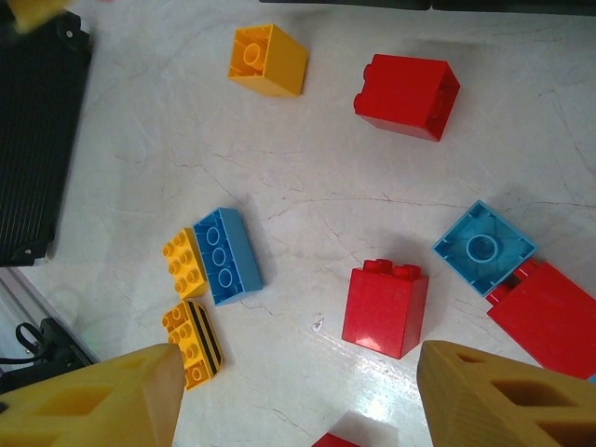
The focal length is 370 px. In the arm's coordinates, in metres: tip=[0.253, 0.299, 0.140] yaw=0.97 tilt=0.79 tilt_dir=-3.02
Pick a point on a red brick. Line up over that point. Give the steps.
Red brick: at (384, 312)
Spot straight below the gripper: (415, 314)
Gap right in the picture ≈ -0.013 m
Gap up in the picture ≈ 0.002 m
Picture right, in the arm's axes = (cos(yaw), sin(yaw)) = (cos(0.97), sin(0.97)) = (0.565, 0.825)
Picture up, in the arm's axes = (-sin(yaw), cos(yaw)) = (-0.825, 0.565)
Move = gap right * picture right + gap up * picture up = -0.013 * (0.565, 0.825) + 0.002 * (-0.825, 0.565) = (-0.009, -0.010) m
Goal = tip + move = (0.253, 0.299) + (-0.009, -0.010) = (0.244, 0.289) m
Length of the move = sqrt((-0.009)^2 + (-0.010)^2) = 0.013 m
Lined up before the move (within 0.02 m)? 0.013 < 0.02, so yes
